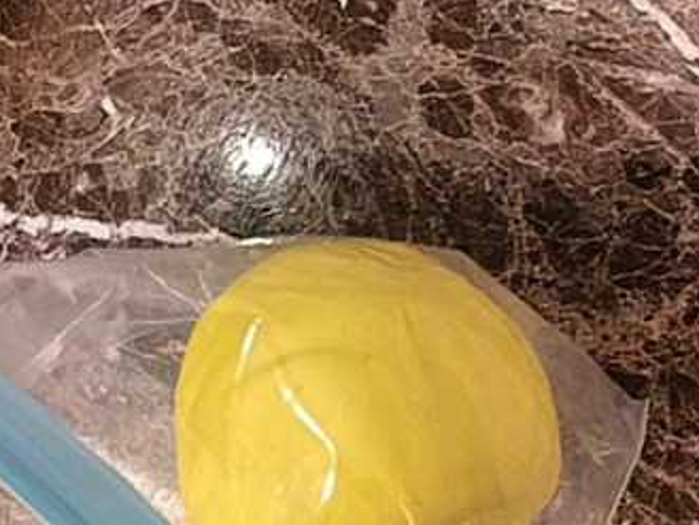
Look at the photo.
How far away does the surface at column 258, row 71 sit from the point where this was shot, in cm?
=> about 21.3 cm
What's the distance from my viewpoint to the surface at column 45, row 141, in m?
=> about 0.230 m
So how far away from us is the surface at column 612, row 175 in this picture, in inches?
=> about 7.3 in
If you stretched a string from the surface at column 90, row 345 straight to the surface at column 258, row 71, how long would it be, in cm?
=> about 9.7 cm
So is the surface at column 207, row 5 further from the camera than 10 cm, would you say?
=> yes
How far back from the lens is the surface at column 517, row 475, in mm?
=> about 118 mm
